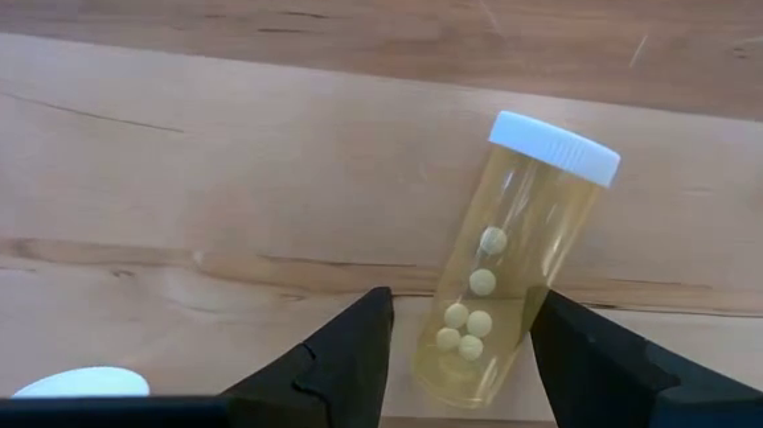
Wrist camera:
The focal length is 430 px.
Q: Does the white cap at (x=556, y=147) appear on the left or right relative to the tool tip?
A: Right, judging by the image.
